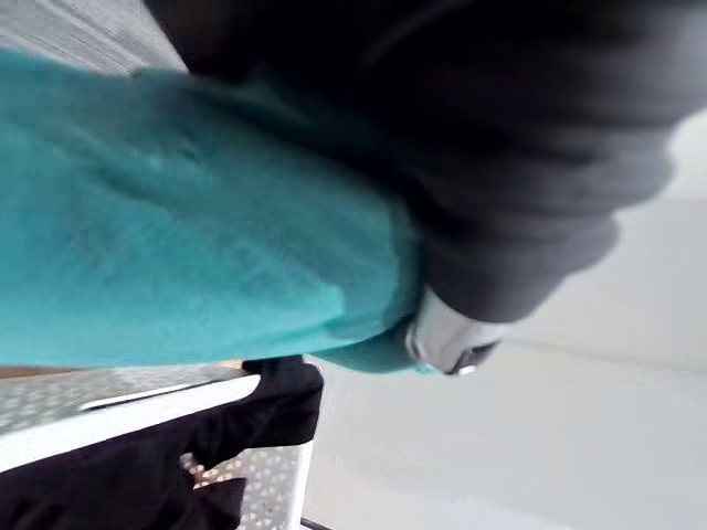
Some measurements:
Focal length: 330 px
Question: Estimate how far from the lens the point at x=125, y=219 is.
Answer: Around 0.061 m

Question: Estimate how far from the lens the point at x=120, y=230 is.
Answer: Around 0.061 m

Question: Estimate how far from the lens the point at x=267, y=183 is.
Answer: Around 0.069 m

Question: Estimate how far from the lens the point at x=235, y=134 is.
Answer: Around 0.069 m

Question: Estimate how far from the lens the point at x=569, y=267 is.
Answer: Around 0.072 m

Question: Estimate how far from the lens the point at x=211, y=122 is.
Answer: Around 0.067 m

